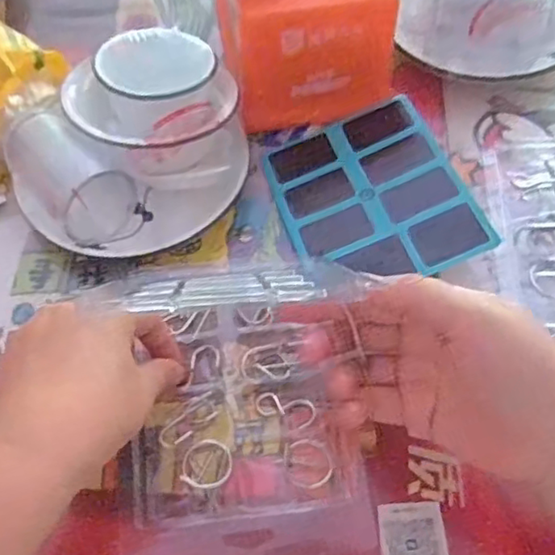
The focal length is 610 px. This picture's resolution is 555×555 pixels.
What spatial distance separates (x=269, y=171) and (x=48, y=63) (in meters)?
0.172

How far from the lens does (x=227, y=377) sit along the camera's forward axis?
14.28 inches

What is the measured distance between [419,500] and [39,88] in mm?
373

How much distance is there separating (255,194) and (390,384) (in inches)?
7.36

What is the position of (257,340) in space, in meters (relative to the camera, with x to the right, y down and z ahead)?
(-0.013, 0.041, 0.371)

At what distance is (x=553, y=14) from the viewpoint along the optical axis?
1.531ft

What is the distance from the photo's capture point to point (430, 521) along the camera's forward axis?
1.038 feet

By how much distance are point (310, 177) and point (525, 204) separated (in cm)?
13.8

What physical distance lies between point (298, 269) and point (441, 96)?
0.606 ft

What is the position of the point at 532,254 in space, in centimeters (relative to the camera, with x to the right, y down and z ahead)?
(15.2, -1.0, 38.4)

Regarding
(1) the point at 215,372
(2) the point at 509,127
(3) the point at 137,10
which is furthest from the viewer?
(3) the point at 137,10

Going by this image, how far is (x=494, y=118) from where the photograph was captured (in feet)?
1.587

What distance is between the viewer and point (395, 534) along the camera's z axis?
312 millimetres

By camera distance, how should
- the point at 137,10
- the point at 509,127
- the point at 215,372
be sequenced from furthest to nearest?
the point at 137,10, the point at 509,127, the point at 215,372

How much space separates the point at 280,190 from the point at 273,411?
16.4 centimetres

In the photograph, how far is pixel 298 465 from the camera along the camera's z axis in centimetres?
32.6

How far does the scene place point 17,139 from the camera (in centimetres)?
41.0

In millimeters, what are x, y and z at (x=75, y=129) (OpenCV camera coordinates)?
(-127, -88, 397)

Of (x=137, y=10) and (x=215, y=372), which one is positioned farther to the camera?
(x=137, y=10)

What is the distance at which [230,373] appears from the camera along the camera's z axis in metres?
0.364

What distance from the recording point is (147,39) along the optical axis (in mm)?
422

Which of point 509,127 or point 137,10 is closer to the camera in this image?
point 509,127
